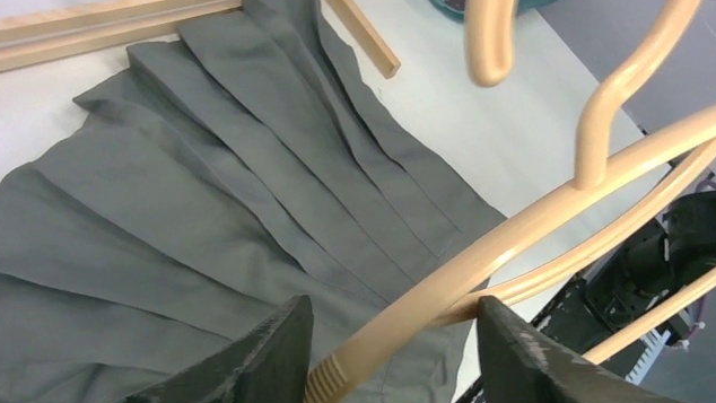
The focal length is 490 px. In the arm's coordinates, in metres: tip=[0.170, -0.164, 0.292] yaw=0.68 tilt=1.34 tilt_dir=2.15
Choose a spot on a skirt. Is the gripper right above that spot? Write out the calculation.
Skirt: pixel (197, 192)
Spot straight below the gripper: (394, 299)
Error right in the picture ~ -0.076 m
Error up in the picture ~ 0.160 m
Picture right, in the arm's axes = (cos(yaw), sin(yaw)) = (cos(0.68), sin(0.68)) = (0.778, 0.629)
Picture up, in the arm's axes = (-sin(yaw), cos(yaw)) = (-0.629, 0.778)
Move = error right * picture right + error up * picture up = -0.076 * (0.778, 0.629) + 0.160 * (-0.629, 0.778) = (-0.160, 0.077) m
Goal = tip + move = (0.170, -0.164) + (-0.160, 0.077) = (0.010, -0.087) m
Distance to move = sqrt((-0.160)**2 + 0.077**2) = 0.178 m
Lined up (within 0.02 m)? 0.178 >= 0.02, so no
